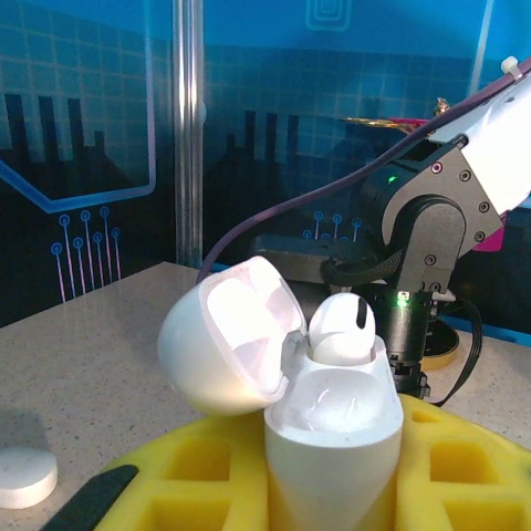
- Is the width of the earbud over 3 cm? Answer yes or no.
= no
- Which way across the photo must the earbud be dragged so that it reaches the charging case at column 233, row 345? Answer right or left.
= left
